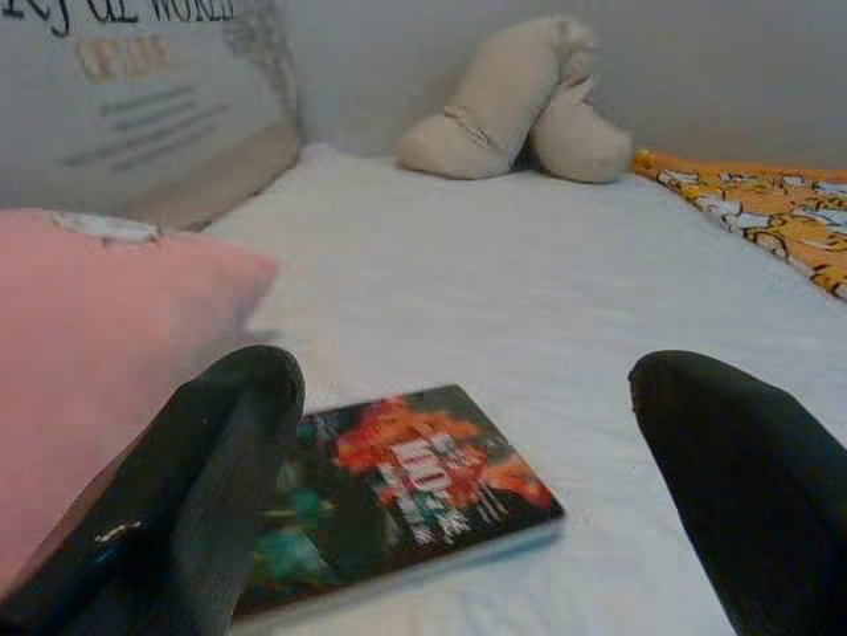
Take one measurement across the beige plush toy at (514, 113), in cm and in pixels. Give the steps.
Real span ~ 24.9 cm
Endpoints: (513, 161), (517, 26)
Apparent span = sqrt((517 - 513)**2 + (161 - 26)**2) = 135 px
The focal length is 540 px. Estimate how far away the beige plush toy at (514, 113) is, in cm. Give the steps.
Distance from the camera = focal length * real span / apparent span = 540 * 24.9 / 135 = 99.6 cm
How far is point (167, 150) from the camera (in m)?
0.678
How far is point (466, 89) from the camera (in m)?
1.052
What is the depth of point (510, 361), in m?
0.468
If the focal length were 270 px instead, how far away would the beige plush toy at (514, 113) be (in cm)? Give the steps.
Distance from the camera = focal length * real span / apparent span = 270 * 24.9 / 135 = 49.8 cm
